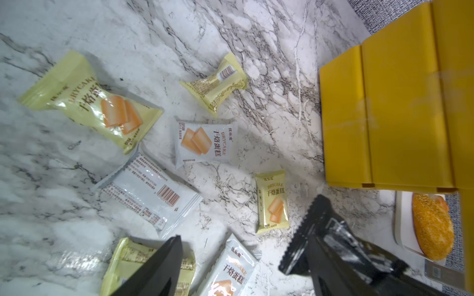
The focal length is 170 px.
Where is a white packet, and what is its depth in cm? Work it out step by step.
Position in the image: (162, 199)
Endpoints: (117, 169), (181, 221)
Span in the image = sqrt((181 - 117)^2 + (221 - 169)^2) = 82 px
Real span ≈ 7.9 cm
Depth = focal length * real span / span in the image = 170 * 7.9 / 82 = 16.4 cm
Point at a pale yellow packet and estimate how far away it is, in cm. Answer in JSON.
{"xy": [213, 88], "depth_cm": 19.2}
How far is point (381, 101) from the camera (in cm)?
22.2
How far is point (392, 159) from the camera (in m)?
0.21
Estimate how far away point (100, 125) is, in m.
0.14
